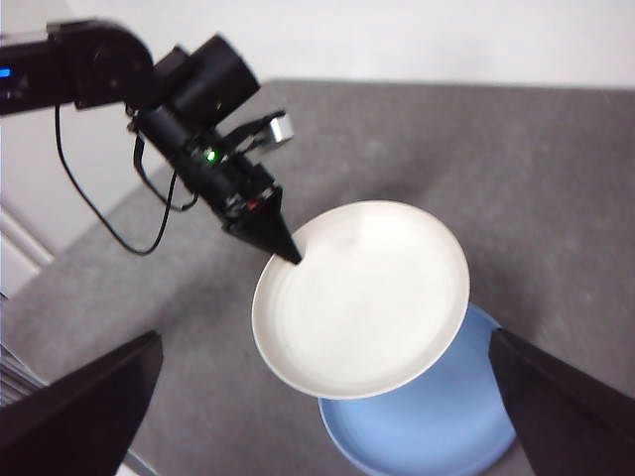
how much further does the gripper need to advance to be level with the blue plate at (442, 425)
About 224 mm

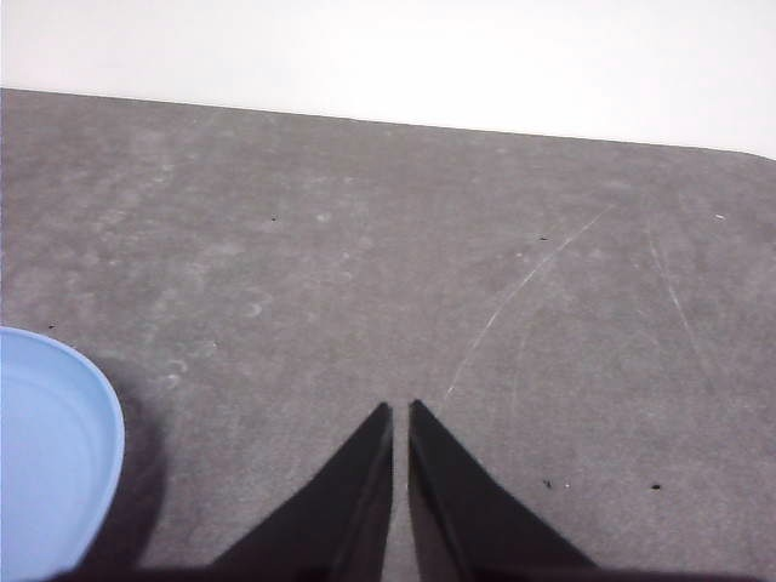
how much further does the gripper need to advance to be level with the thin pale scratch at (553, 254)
About 318 mm

